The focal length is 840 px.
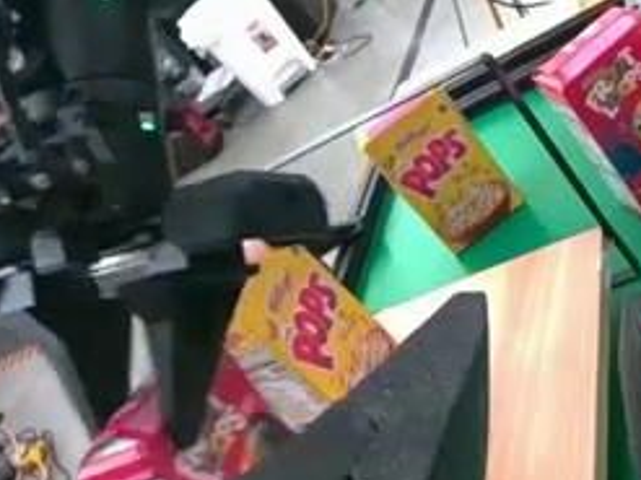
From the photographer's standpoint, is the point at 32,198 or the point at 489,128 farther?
the point at 489,128

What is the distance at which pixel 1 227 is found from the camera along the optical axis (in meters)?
0.349

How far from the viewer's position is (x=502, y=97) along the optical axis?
31.26 inches

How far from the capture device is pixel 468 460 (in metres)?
0.084

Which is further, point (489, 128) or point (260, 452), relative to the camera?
point (489, 128)

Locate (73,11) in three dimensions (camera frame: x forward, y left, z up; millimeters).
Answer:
(375, 102, 97)

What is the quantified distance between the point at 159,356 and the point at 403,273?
14.07 inches

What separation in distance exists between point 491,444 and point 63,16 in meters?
0.286

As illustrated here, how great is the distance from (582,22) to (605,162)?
1.054ft

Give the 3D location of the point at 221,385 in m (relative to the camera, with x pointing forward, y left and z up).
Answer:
(0.402, 0.042, -0.065)

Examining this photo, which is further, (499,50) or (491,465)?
(499,50)

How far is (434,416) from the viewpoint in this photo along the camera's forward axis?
0.072 metres

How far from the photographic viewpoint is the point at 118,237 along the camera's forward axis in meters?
0.373

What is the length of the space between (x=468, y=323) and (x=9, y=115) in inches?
12.15

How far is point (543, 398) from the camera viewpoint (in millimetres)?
429

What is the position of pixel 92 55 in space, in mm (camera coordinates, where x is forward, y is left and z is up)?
(375, 94, 79)

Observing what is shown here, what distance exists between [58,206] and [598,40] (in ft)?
1.061

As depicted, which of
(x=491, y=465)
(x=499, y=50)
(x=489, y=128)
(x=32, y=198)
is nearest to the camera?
(x=32, y=198)

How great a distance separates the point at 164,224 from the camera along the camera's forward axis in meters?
0.339

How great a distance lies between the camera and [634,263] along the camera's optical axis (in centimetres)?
50.6

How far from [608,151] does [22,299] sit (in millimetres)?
336

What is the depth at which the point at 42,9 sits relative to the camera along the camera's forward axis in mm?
378

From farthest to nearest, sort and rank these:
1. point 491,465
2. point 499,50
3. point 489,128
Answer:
point 499,50 → point 489,128 → point 491,465
